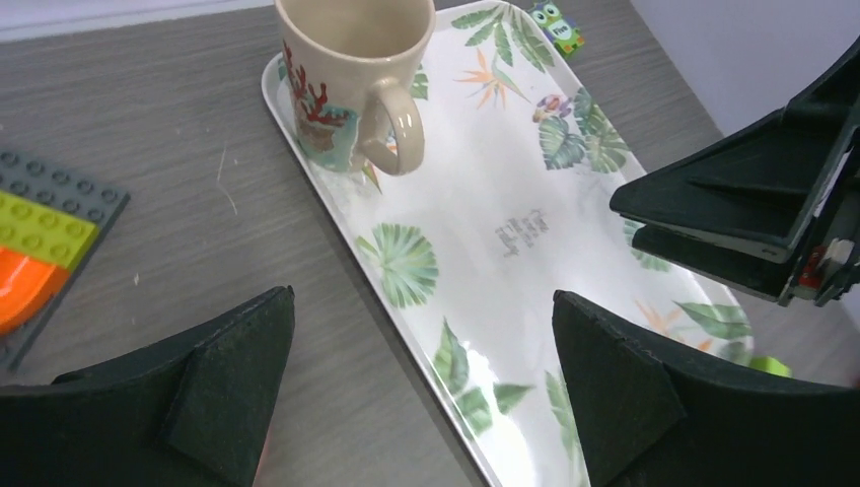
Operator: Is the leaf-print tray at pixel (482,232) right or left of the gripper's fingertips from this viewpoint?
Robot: Right
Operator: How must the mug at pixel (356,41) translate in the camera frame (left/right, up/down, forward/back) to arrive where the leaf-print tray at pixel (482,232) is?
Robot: 9.8 centimeters right, 13.5 centimeters down, 6.7 centimeters forward
